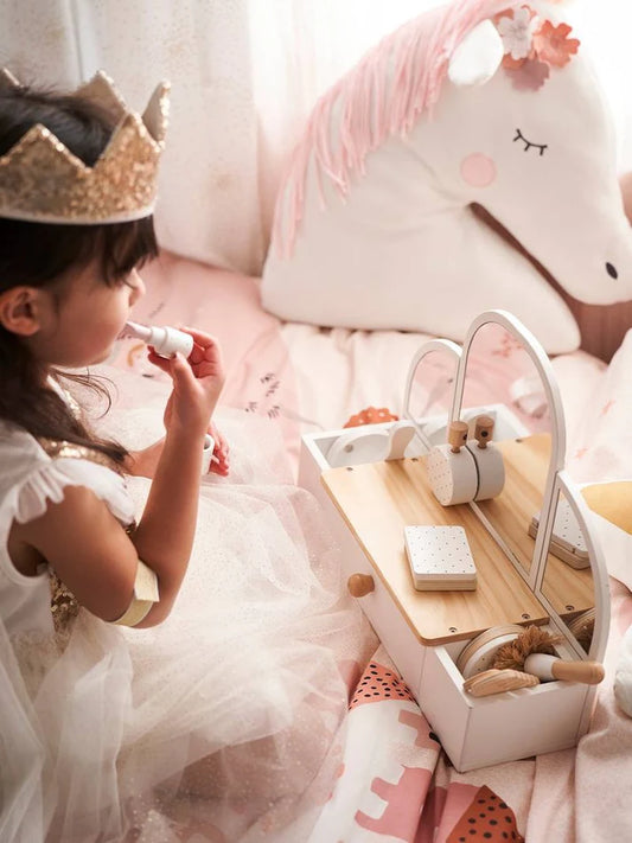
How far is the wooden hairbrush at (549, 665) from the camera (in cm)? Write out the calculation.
Edge pixels: (499, 649), (603, 677)
Real span parallel to the image plane ≈ 10.9 cm
Span in the image = √((603 - 499)² + (677 - 649)²) = 108 px
Focal length ≈ 940 px
Distance from the camera = focal length · real span / span in the image = 940 · 10.9 / 108 = 94.9 cm
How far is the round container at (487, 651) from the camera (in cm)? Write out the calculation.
Edge pixels: (462, 677), (523, 626)
Real span parallel to the image plane ≈ 8.1 cm
Span in the image = √((523 - 462)² + (677 - 626)²) = 80 px
Distance from the camera = focal length · real span / span in the image = 940 · 8.1 / 80 = 95.2 cm
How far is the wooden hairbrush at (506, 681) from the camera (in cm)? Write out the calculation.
Edge pixels: (464, 691), (536, 676)
Real span parallel to the image plane ≈ 7.1 cm
Span in the image = √((536 - 464)² + (691 - 676)²) = 74 px
Distance from the camera = focal length · real span / span in the image = 940 · 7.1 / 74 = 90.2 cm
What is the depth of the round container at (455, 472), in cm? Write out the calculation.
Edge pixels: (446, 444), (446, 506)
Real span parallel to the image plane ≈ 7.4 cm
Span in the image = 506 - 444 = 62 px
Distance from the camera = focal length · real span / span in the image = 940 · 7.4 / 62 = 112.2 cm
